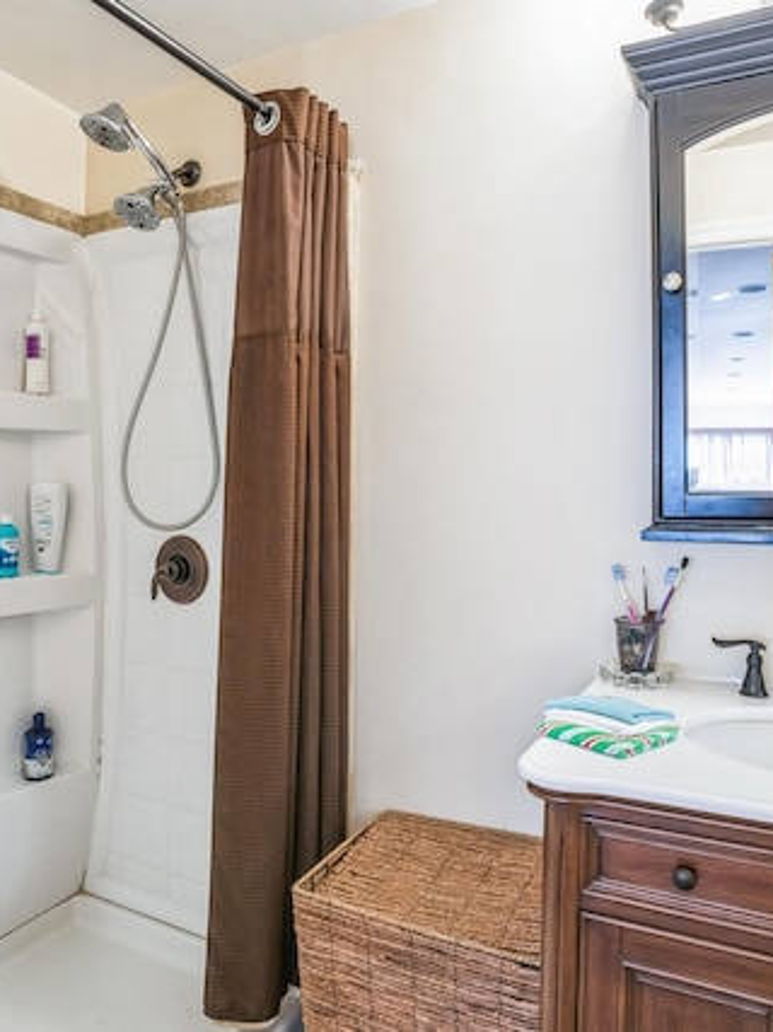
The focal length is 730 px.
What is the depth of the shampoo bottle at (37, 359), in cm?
189.0
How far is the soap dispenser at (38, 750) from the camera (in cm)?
191.3
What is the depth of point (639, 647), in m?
1.343
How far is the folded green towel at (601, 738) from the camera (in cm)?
105.7
